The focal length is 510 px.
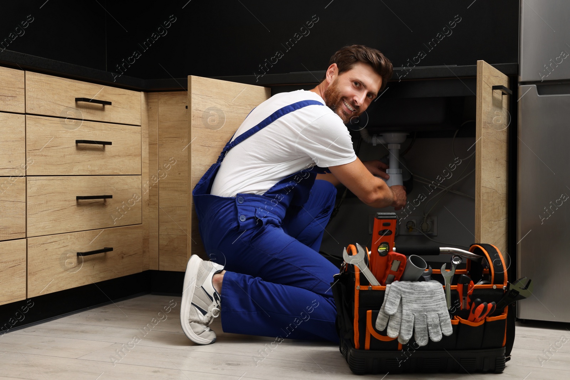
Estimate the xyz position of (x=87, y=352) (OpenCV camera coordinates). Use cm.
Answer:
(-49, 40, 127)

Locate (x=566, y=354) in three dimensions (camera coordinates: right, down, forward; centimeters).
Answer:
(70, 41, 127)

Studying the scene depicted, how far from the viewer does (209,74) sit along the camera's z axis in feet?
7.86

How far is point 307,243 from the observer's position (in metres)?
1.67

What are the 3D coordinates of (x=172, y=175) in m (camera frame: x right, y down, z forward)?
(-0.42, -0.05, 1.89)

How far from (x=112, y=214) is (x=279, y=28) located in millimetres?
1111

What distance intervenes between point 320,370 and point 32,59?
1154 millimetres

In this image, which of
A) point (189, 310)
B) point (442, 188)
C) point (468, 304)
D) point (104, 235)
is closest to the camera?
point (468, 304)

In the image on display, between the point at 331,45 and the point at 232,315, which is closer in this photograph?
the point at 232,315

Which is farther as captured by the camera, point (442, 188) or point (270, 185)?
point (442, 188)

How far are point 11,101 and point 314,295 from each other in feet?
3.24

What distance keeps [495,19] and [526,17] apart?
0.51 meters

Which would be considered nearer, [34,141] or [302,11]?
[34,141]

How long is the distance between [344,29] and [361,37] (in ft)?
0.29

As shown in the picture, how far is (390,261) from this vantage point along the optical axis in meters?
1.09

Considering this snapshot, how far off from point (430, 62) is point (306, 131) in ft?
3.06

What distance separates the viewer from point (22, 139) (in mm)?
1457

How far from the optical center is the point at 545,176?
1.52 meters

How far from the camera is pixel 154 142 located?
6.30 feet

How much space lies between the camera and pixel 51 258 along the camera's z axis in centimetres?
156

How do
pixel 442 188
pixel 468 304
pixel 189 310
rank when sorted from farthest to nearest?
pixel 442 188, pixel 189 310, pixel 468 304

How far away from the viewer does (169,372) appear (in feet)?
3.71

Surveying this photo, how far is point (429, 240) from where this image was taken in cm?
213
